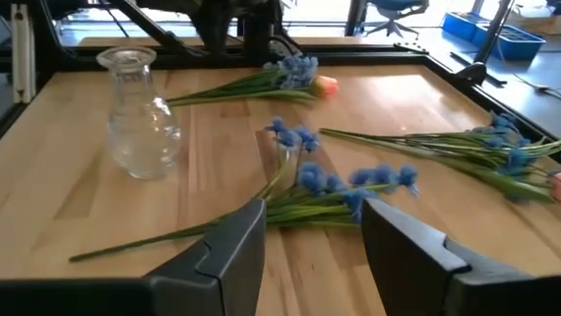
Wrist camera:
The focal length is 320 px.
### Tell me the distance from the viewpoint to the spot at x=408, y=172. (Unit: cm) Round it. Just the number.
31

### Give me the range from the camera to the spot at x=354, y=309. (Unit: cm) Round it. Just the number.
26

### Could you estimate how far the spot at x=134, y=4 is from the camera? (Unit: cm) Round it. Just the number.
52

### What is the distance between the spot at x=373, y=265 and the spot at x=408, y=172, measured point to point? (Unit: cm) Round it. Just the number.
24

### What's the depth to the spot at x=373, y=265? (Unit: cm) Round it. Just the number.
9

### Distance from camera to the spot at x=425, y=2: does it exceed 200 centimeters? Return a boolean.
true

